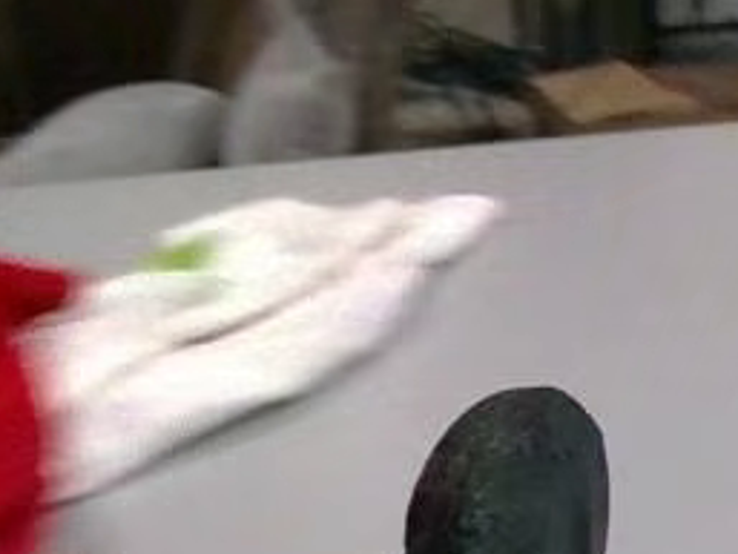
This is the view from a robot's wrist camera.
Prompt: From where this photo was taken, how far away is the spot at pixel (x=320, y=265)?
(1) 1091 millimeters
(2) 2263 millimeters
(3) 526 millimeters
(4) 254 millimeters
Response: 3

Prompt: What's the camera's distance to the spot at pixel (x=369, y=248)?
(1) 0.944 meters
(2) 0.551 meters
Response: 2

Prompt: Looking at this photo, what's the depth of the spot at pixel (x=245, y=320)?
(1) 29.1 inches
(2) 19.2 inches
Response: 2

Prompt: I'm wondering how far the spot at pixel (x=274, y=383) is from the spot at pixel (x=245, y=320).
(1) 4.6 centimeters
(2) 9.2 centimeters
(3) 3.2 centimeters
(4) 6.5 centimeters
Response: 4

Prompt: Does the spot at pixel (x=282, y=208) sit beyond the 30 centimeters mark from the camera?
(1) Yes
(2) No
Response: 1

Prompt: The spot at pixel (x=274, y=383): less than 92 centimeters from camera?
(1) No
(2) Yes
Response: 2

